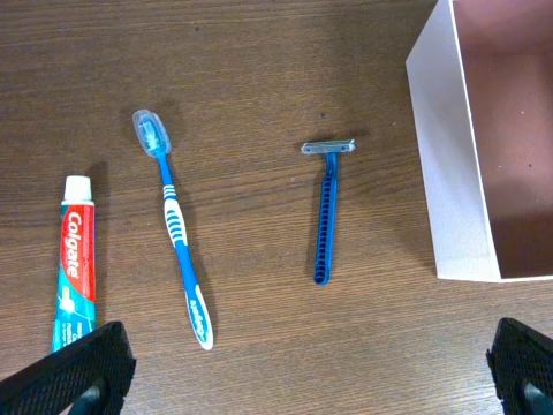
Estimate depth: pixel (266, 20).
about 33.4 centimetres
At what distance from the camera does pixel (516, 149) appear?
about 30.1 centimetres
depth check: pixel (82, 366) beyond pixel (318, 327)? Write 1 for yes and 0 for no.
0
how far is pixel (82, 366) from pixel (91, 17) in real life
about 35.1 centimetres
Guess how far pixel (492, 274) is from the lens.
about 20.1 centimetres
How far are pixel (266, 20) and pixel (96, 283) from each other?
about 26.2 centimetres
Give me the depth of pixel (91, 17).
about 34.3 centimetres
